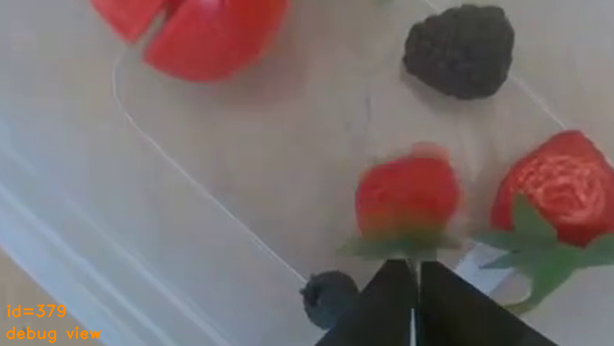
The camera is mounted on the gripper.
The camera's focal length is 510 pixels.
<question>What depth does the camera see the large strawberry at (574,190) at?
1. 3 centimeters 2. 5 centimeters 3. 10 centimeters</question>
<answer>3.</answer>
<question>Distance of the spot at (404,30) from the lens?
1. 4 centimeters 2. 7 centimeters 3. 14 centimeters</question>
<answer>3.</answer>
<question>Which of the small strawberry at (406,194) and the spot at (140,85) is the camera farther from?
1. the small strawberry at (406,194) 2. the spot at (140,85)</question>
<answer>2.</answer>
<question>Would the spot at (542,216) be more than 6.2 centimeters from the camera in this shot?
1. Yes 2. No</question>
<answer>1.</answer>
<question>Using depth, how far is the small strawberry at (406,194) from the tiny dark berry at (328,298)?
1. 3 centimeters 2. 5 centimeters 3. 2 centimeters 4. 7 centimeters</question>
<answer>1.</answer>
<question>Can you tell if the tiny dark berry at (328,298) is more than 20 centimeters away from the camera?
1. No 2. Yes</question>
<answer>1.</answer>
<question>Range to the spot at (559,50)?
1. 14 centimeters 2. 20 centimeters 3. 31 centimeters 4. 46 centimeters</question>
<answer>1.</answer>
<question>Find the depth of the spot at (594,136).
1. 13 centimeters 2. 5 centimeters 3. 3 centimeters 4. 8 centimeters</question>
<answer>1.</answer>
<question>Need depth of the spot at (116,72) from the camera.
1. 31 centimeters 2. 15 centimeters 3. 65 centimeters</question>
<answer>2.</answer>
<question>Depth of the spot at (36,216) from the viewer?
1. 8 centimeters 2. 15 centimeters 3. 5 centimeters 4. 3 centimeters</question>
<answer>2.</answer>
